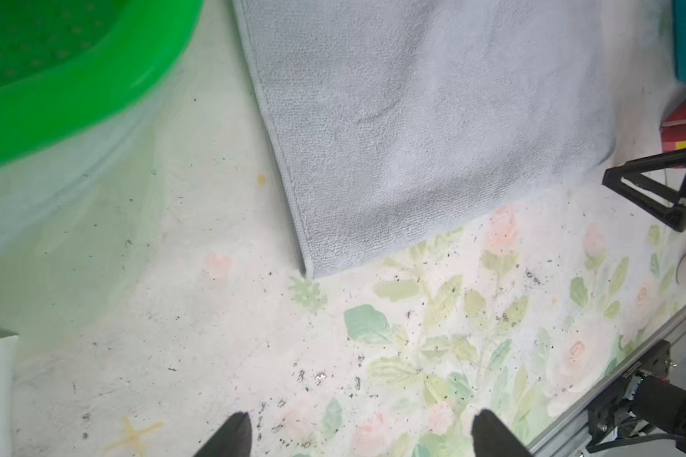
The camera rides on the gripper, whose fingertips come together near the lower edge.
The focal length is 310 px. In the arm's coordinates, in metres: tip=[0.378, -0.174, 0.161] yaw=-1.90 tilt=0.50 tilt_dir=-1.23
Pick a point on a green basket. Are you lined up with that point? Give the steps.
Green basket: at (118, 38)
Going straight down, the gripper lands at: (280, 297)
Gap right in the picture ≈ -0.061 m
Gap up in the picture ≈ 0.110 m
Picture right, in the arm's axes = (cos(yaw), sin(yaw)) = (cos(-1.90), sin(-1.90)) = (-0.323, -0.946)
Picture up, in the arm's axes = (-sin(yaw), cos(yaw)) = (0.946, -0.323)
Move = gap right * picture right + gap up * picture up = -0.061 * (-0.323, -0.946) + 0.110 * (0.946, -0.323) = (0.124, 0.022) m
Goal = tip + move = (0.378, -0.174) + (0.124, 0.022) = (0.502, -0.152) m
Length of the move = sqrt(0.124^2 + 0.022^2) = 0.126 m
Lined up (within 0.02 m)? 0.126 >= 0.02, so no
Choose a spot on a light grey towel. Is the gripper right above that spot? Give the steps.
Light grey towel: at (435, 102)
Going straight down, the gripper lands at: (280, 297)
Gap right in the picture ≈ 0.126 m
Gap up in the picture ≈ 0.138 m
Picture right, in the arm's axes = (cos(yaw), sin(yaw)) = (cos(-1.90), sin(-1.90)) = (-0.323, -0.946)
Picture up, in the arm's axes = (-sin(yaw), cos(yaw)) = (0.946, -0.323)
Move = gap right * picture right + gap up * picture up = 0.126 * (-0.323, -0.946) + 0.138 * (0.946, -0.323) = (0.090, -0.164) m
Goal = tip + move = (0.378, -0.174) + (0.090, -0.164) = (0.468, -0.338) m
Length of the move = sqrt(0.090^2 + (-0.164)^2) = 0.187 m
Lined up (within 0.02 m)? 0.187 >= 0.02, so no
